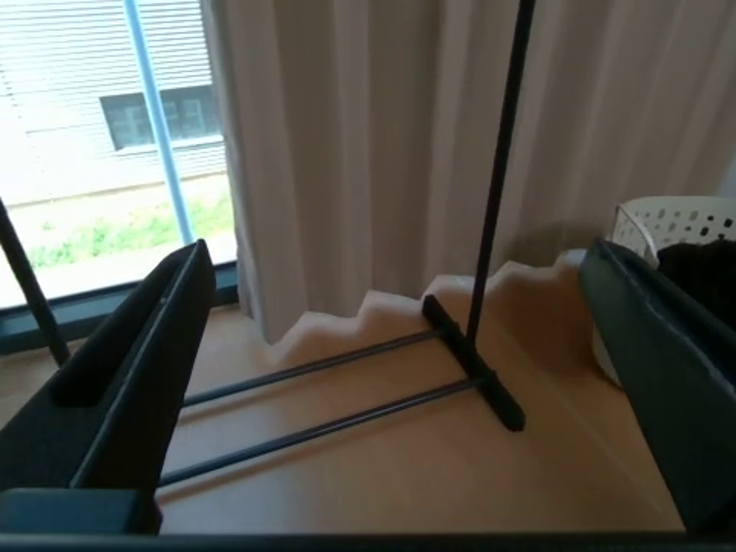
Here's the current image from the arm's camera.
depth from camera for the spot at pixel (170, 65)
105.2 centimetres
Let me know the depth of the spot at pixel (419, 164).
112.0 centimetres
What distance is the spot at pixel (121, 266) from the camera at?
123.5 centimetres
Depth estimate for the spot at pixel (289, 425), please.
103.1 centimetres
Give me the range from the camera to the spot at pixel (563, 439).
100.9 centimetres
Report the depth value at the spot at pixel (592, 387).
112.0 centimetres
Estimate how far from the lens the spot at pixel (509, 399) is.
104.9 centimetres
